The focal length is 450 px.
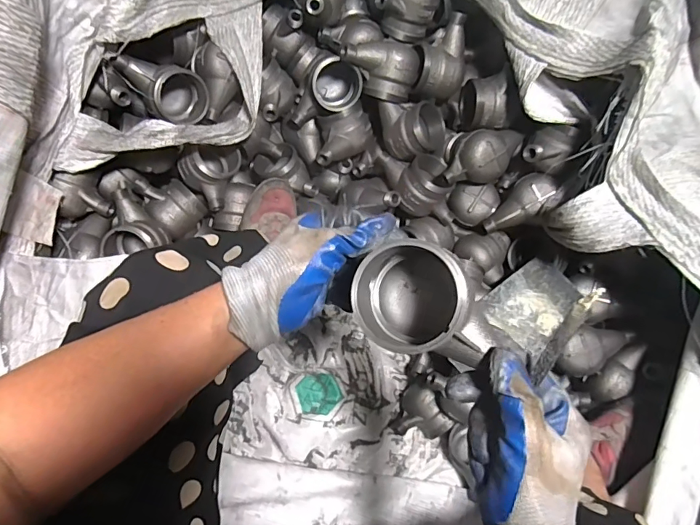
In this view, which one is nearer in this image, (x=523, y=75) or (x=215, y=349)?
(x=215, y=349)

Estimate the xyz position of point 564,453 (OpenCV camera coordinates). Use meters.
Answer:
(0.135, 0.120, 0.286)

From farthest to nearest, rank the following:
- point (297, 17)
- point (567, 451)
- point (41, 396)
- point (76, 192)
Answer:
point (297, 17), point (76, 192), point (567, 451), point (41, 396)

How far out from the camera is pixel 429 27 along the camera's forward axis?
73.7 cm

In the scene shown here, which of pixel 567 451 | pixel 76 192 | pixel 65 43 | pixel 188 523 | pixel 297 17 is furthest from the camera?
pixel 297 17

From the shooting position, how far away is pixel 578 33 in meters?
0.585

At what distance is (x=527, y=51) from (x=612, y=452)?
555 mm

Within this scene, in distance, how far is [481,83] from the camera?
682 millimetres

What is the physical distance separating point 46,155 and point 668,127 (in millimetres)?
775

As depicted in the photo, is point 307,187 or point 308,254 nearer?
point 308,254

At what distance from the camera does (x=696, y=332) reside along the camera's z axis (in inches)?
23.03

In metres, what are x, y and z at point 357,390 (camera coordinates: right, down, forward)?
(0.013, 0.224, 0.780)

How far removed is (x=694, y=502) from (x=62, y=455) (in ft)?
2.174

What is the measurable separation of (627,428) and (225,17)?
0.819 metres

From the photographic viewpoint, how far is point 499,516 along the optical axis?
29.3 centimetres

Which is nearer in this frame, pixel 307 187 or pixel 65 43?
pixel 65 43

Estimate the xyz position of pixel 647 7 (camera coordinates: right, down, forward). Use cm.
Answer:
(35.1, -30.1, 54.0)

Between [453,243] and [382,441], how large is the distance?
1.168ft

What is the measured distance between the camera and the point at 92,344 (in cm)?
28.7

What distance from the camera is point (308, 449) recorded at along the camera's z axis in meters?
0.738

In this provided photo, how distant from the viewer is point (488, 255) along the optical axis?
2.472 ft

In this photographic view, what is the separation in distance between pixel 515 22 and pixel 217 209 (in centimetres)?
51.2

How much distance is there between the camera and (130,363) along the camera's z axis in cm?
27.5
